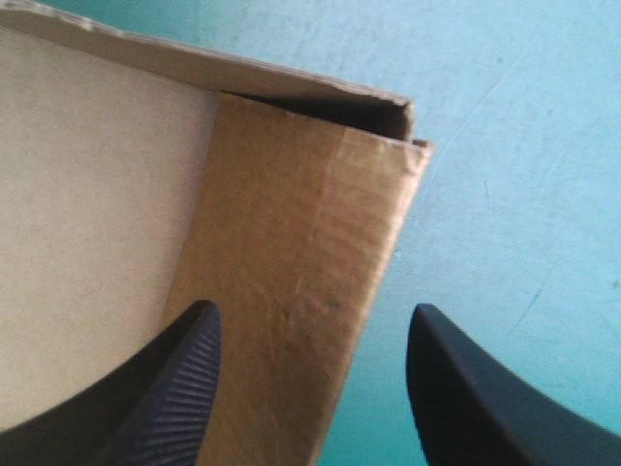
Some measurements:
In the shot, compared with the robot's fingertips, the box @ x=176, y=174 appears higher.
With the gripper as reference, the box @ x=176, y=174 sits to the left.
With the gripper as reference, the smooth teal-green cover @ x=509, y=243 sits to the right.
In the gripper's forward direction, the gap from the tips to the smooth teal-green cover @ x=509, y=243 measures 0.095 meters.
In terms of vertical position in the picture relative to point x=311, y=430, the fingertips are further up.
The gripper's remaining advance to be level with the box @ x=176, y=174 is 0.089 meters.
